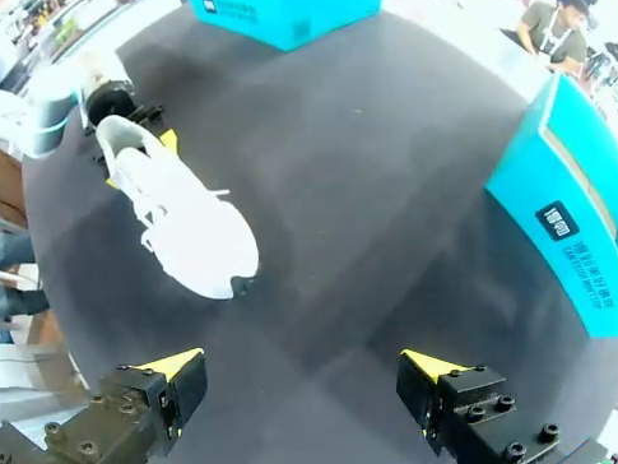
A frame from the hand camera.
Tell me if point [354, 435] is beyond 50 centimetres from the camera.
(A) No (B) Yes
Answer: A
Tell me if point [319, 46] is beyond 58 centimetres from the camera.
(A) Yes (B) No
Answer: B
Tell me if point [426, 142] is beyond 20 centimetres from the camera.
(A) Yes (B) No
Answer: A
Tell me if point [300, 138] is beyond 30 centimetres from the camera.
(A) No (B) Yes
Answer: B
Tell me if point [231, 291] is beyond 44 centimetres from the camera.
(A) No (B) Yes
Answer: A
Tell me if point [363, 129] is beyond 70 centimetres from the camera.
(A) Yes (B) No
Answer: B
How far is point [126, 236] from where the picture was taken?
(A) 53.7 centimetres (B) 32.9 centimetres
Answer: B
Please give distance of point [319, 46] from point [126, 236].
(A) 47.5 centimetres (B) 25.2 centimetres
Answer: A
